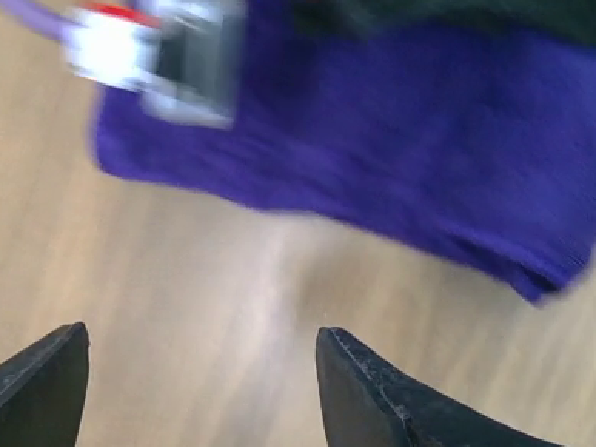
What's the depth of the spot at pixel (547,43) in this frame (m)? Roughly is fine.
0.24
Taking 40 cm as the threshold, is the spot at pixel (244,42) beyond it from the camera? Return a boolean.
false
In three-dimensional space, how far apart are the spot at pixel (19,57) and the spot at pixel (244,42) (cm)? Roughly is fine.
12
